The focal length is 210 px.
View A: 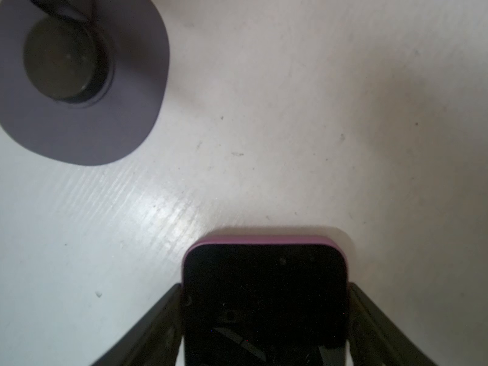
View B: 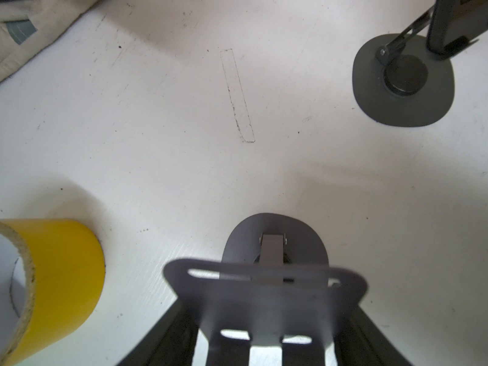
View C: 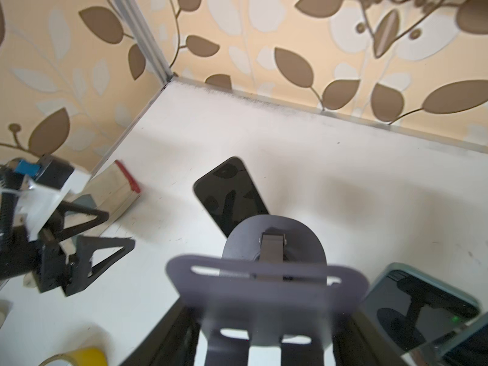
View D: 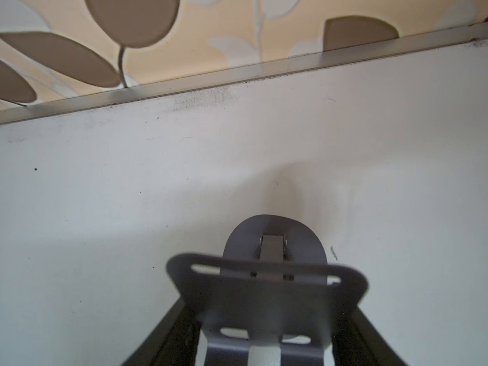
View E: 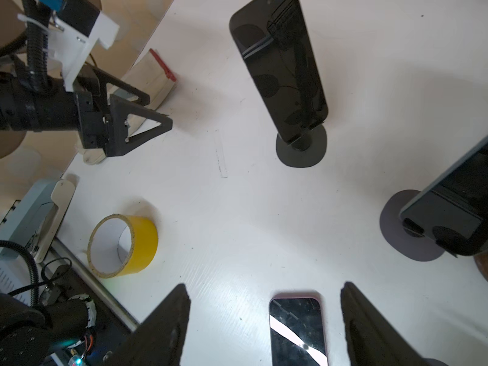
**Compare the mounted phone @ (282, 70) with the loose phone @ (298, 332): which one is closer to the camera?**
mounted phone

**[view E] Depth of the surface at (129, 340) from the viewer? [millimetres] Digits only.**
69

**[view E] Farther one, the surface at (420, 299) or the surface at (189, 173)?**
surface at (189, 173)

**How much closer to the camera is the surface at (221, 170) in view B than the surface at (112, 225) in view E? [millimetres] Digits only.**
193

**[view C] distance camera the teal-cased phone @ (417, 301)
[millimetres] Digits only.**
183

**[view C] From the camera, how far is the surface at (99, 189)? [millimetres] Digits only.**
502

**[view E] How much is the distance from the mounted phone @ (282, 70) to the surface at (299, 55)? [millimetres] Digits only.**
23

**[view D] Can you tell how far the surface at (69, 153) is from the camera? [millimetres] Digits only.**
275

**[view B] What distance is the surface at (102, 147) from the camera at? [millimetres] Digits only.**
194

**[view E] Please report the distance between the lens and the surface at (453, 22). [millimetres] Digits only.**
287

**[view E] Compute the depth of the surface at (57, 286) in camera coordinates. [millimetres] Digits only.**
394

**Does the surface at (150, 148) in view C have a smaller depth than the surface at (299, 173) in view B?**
nope

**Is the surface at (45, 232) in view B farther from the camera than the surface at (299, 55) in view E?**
nope

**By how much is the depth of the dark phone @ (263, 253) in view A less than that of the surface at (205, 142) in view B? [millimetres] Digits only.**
95

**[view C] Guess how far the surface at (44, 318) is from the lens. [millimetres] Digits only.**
398

